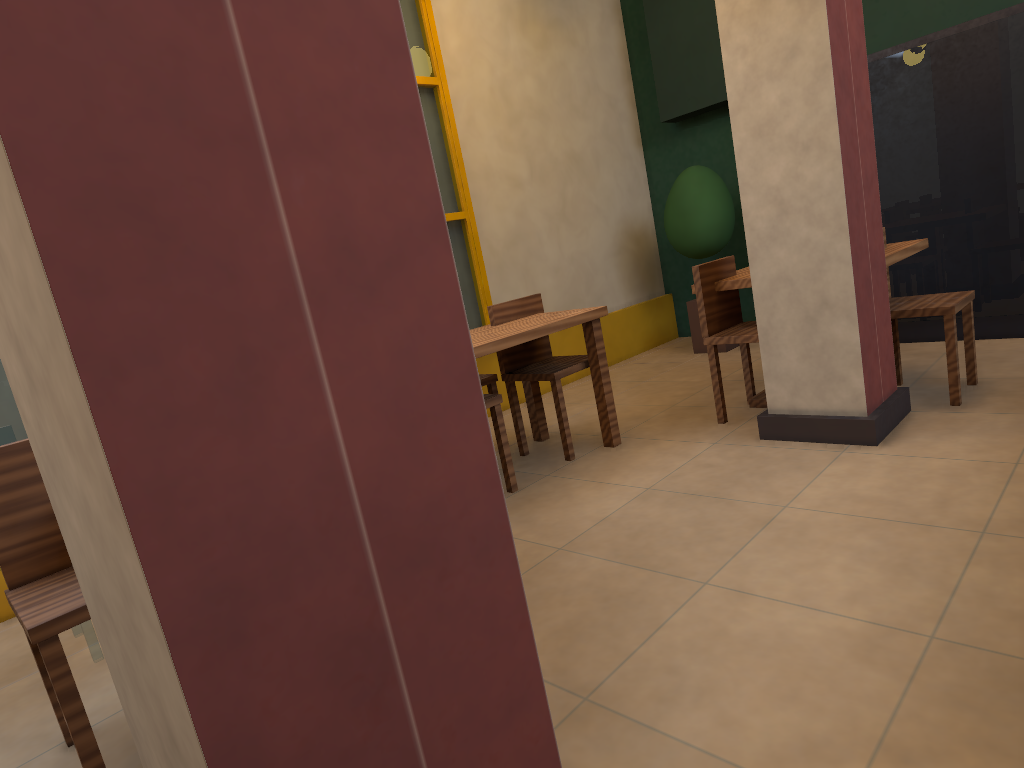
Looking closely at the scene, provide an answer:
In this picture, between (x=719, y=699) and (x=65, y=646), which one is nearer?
(x=719, y=699)

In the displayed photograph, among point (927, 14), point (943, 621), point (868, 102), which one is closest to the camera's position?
point (943, 621)

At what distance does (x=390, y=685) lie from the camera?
77.2 centimetres

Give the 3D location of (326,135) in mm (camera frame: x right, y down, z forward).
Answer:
(-205, -274, 718)

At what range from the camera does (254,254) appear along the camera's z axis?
0.661 meters

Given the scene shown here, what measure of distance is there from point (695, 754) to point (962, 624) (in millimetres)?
775

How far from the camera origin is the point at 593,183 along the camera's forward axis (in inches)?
226.39

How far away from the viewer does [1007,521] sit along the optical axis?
2.002 metres

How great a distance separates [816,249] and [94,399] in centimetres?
283.2

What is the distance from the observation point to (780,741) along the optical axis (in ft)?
4.431

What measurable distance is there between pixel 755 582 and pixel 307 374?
5.517 ft

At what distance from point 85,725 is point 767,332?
2860mm

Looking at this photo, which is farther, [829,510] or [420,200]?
[829,510]

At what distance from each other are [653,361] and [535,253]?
54.72 inches

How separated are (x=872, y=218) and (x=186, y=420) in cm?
305.2

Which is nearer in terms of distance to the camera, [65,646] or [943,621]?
[943,621]

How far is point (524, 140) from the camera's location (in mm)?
5151

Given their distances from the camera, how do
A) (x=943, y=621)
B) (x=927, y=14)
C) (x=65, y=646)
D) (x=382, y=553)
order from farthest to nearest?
1. (x=927, y=14)
2. (x=65, y=646)
3. (x=943, y=621)
4. (x=382, y=553)

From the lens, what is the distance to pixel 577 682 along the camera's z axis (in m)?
1.662

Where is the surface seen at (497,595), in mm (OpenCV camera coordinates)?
(-20, 290, 892)

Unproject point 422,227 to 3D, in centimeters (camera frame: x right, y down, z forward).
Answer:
(-11.1, -19.4, 80.7)

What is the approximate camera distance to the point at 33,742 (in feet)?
6.169

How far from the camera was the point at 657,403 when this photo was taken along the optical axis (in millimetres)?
4205
